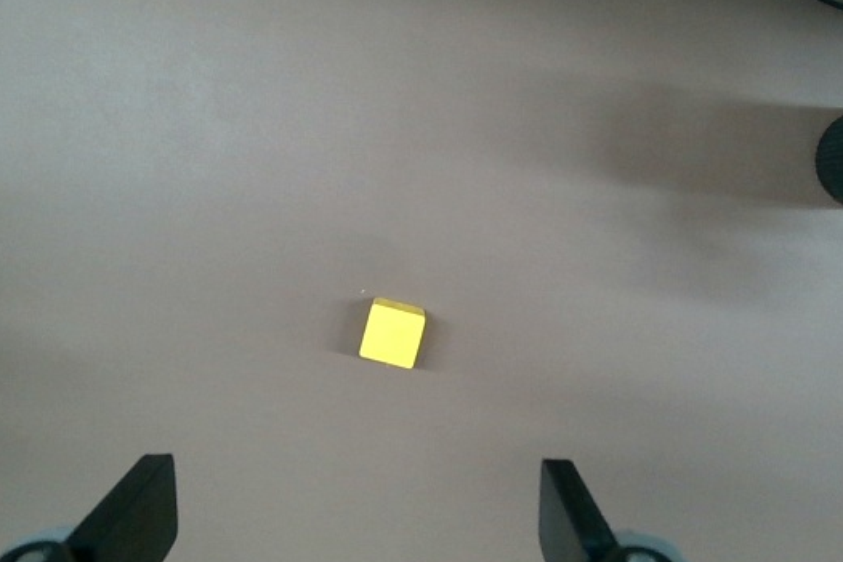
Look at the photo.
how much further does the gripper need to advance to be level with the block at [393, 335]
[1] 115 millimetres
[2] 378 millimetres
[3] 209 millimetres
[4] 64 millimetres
2
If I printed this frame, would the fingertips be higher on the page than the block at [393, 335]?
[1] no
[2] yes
1
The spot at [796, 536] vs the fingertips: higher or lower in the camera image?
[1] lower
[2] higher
1
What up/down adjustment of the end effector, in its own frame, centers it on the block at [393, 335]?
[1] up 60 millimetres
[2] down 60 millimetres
2
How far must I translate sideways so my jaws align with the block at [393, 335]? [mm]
right 4 millimetres
